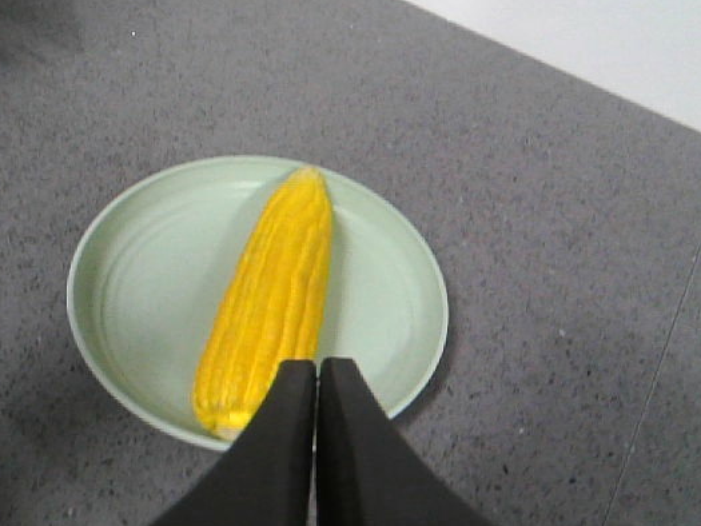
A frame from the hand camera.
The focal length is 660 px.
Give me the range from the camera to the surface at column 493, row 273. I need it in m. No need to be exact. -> 0.42 metres
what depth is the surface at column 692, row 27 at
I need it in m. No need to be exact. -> 0.54 metres
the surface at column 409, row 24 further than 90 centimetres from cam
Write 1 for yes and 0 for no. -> 0
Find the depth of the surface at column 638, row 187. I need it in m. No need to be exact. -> 0.51 metres
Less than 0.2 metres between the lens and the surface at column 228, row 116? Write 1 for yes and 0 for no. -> 0
